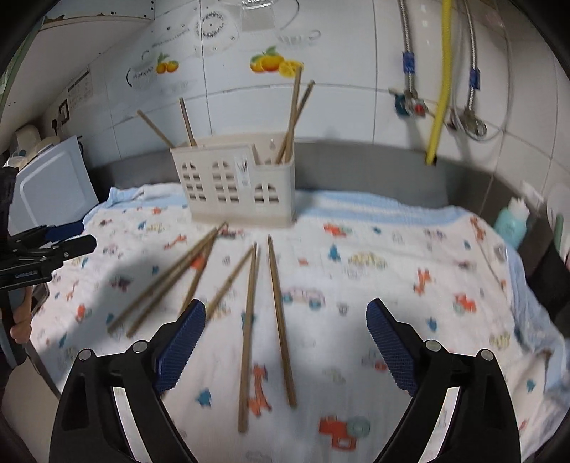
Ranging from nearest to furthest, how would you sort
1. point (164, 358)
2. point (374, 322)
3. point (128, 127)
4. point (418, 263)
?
1. point (164, 358)
2. point (374, 322)
3. point (418, 263)
4. point (128, 127)

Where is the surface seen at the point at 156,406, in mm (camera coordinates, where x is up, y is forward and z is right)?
(-46, 41, -36)

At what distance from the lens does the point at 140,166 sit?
0.457m

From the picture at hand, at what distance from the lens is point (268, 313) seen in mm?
234

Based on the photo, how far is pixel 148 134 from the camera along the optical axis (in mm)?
424

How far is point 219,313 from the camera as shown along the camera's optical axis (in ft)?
0.766

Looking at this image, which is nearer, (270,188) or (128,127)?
(270,188)

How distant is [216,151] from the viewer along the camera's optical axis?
10.93 inches

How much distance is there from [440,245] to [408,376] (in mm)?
327

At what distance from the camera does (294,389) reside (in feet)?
0.547

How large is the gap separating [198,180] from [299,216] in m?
0.180

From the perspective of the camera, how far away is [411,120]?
318 millimetres

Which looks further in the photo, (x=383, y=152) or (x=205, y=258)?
(x=383, y=152)

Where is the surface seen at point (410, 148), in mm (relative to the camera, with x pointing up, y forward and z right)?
(184, 352, 247)

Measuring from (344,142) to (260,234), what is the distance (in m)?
0.230

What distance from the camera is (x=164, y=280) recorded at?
27.6cm

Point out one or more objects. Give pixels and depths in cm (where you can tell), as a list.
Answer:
- cream utensil holder (238, 185): 31.0 cm
- white appliance (54, 185)
- teal bottle (511, 224)
- yellow hose (446, 78)

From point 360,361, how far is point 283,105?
16.48 inches
